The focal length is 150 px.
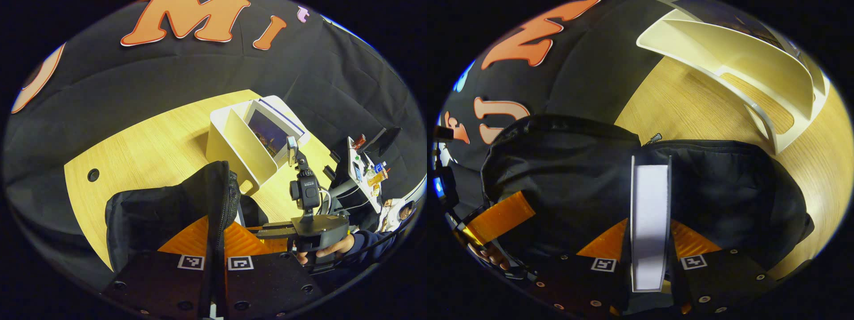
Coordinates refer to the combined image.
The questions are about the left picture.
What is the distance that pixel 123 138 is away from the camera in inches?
19.13

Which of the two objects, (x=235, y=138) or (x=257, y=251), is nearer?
(x=257, y=251)

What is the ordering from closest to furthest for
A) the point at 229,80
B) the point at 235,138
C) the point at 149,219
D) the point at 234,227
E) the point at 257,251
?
1. the point at 257,251
2. the point at 234,227
3. the point at 149,219
4. the point at 235,138
5. the point at 229,80

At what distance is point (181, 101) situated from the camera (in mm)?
585

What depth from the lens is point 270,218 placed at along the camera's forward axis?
0.390 meters

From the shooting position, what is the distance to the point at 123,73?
0.280 metres

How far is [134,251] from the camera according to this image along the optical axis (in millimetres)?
238

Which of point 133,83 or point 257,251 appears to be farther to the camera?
point 133,83

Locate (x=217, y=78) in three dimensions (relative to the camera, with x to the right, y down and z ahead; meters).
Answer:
(0.019, -0.424, 0.551)

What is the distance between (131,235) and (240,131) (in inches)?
17.17

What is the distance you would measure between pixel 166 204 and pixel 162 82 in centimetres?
45.4

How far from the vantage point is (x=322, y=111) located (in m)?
0.798

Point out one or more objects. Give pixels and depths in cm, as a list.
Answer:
- bench (144, 146): 48.1 cm
- cream bookshelf (242, 146): 42.5 cm

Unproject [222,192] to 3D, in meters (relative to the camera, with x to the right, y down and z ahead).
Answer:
(0.009, 0.035, 0.129)

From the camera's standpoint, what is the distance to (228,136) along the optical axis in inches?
17.79

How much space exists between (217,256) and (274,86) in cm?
115.3

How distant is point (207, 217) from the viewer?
127mm

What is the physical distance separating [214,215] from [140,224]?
286 millimetres
